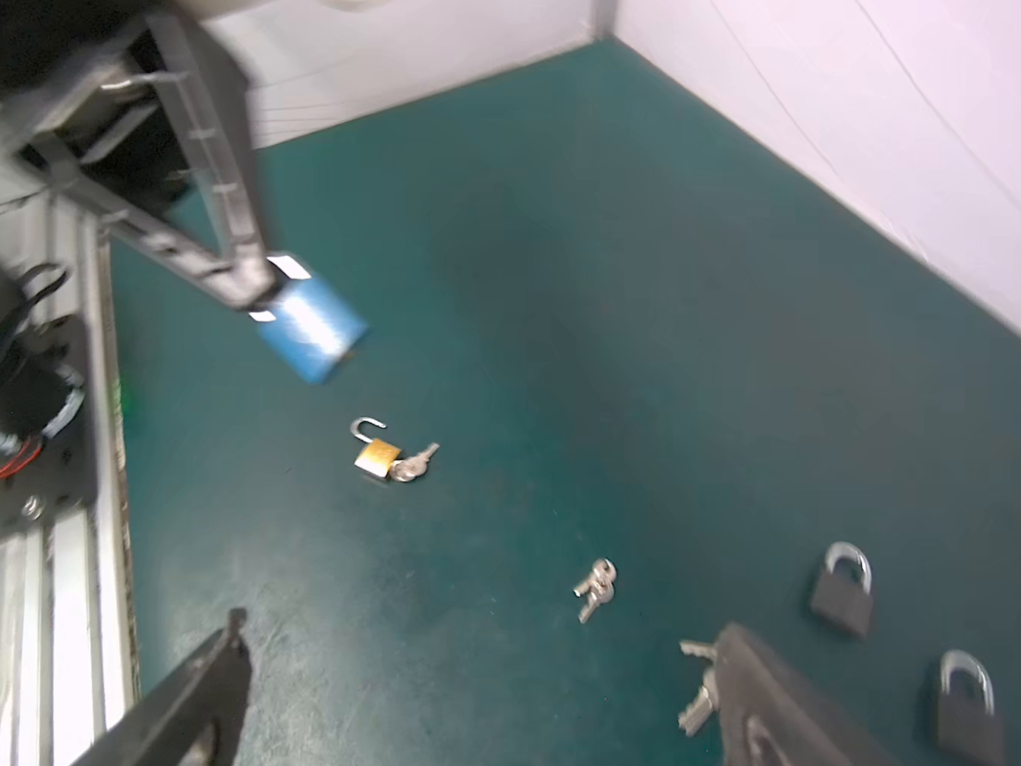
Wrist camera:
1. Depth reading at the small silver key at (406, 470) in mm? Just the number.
387
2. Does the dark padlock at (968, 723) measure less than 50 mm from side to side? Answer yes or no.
Yes.
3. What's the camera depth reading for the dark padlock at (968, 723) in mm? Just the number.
285
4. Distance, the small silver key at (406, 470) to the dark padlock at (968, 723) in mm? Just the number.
360
